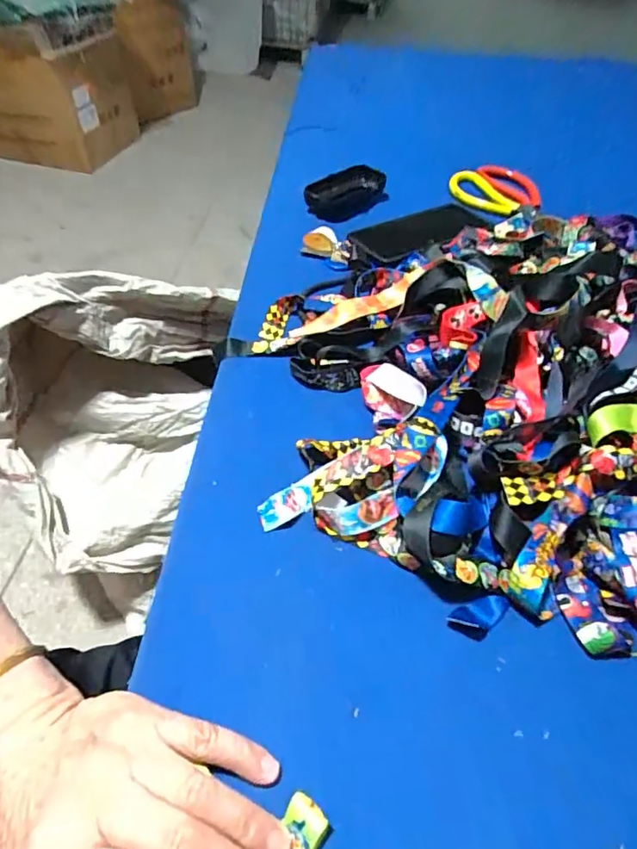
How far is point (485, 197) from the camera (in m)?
0.676
